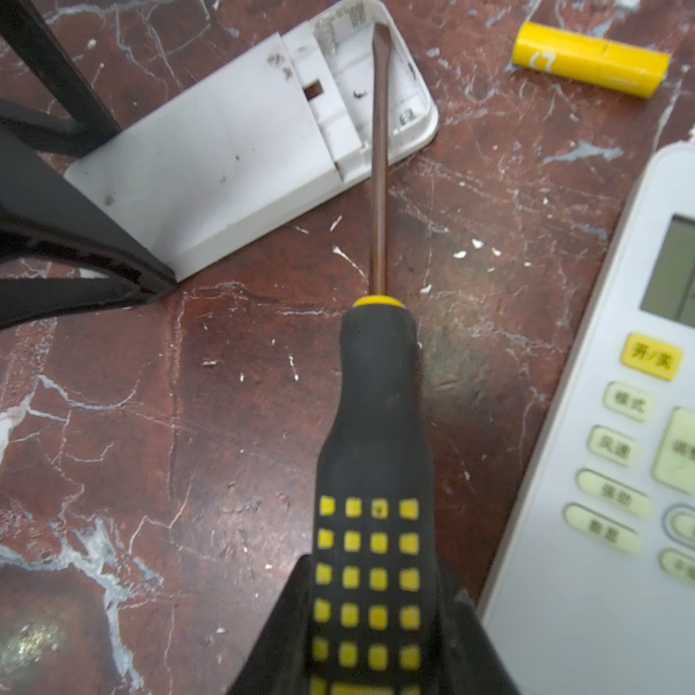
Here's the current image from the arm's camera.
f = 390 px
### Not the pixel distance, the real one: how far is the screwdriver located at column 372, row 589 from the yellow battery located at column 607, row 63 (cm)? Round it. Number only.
14

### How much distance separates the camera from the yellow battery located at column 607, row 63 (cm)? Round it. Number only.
11

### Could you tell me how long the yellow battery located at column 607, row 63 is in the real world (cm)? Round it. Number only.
4

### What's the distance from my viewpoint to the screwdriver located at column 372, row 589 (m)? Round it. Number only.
0.06

